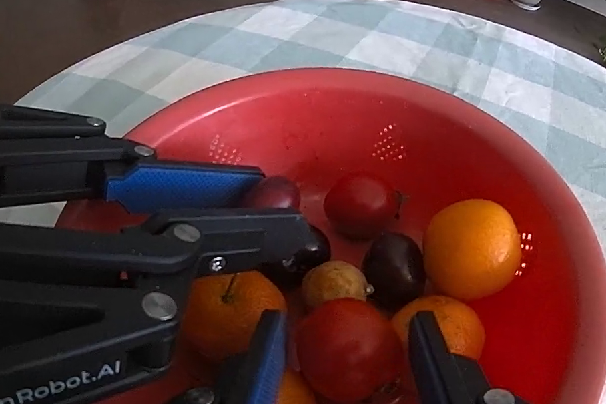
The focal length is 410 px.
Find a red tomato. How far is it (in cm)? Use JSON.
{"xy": [350, 353], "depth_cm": 11.6}
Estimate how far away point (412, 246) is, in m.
0.161
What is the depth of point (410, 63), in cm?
29.9
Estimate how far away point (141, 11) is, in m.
1.492
